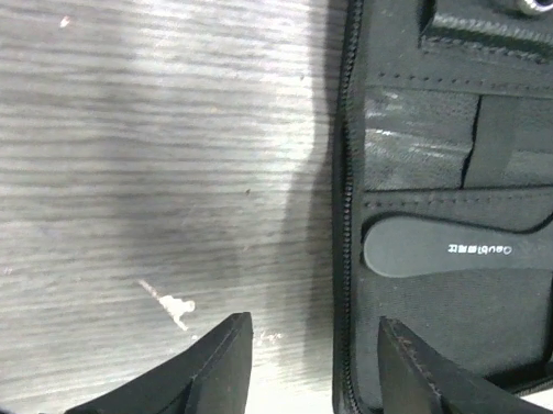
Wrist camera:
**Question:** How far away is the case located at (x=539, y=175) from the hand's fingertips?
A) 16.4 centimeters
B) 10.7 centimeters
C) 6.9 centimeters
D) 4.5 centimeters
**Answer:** B)

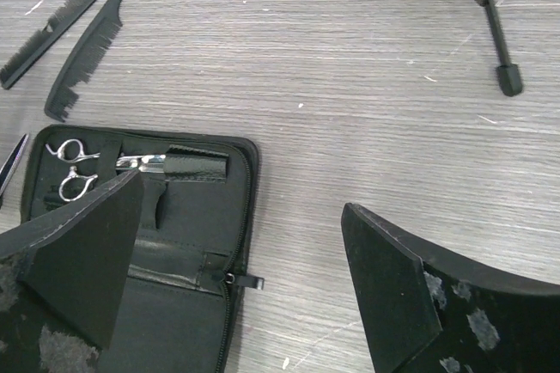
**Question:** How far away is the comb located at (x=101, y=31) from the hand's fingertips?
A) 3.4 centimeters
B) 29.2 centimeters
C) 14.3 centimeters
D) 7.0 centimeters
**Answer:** B)

